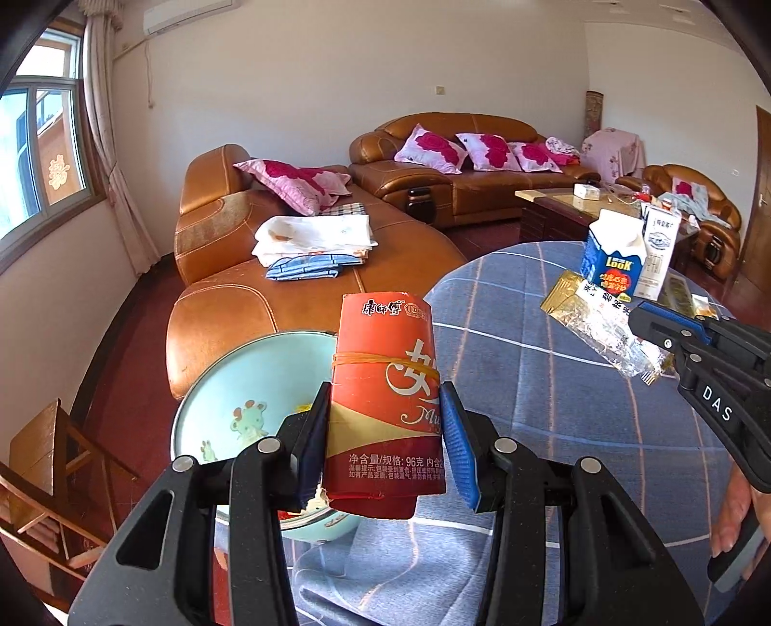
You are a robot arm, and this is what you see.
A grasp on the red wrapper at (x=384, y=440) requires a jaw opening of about 0.041 meters.
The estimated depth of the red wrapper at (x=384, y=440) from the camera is 0.095 meters.
